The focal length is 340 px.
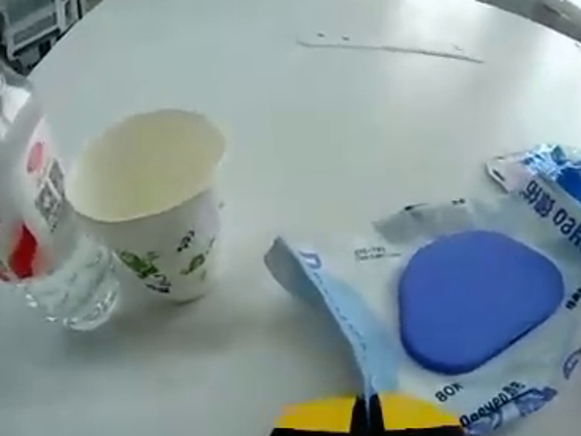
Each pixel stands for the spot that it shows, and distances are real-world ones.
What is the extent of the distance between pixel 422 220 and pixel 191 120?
0.130 metres

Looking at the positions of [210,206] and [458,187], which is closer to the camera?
[210,206]

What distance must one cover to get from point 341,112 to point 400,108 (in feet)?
0.204

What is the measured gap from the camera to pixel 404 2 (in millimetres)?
616

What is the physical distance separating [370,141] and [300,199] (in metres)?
0.088

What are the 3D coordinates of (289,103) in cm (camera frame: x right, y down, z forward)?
(-0.4, -10.4, 29.3)

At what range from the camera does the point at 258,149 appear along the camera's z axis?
9.86 inches

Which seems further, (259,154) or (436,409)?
(259,154)

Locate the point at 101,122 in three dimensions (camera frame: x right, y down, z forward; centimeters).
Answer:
(-18.8, -9.4, 27.8)

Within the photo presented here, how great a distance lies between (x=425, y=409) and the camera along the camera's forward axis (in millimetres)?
83

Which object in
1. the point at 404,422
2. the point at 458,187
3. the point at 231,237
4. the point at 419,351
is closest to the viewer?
the point at 404,422

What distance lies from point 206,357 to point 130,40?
47.7 cm

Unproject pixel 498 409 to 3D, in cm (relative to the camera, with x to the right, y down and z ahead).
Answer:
(8.6, 8.4, 10.6)

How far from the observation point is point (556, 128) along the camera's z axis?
0.324 meters

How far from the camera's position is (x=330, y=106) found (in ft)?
0.958

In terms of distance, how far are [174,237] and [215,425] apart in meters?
0.088

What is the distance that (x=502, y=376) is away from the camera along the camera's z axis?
11.5 centimetres

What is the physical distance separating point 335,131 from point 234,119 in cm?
8.6

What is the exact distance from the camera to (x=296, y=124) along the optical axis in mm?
273

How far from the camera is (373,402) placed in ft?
0.325

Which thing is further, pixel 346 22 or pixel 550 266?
pixel 346 22

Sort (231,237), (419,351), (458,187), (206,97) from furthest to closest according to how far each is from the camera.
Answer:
(206,97) → (458,187) → (231,237) → (419,351)

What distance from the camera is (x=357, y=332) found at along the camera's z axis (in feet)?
0.408
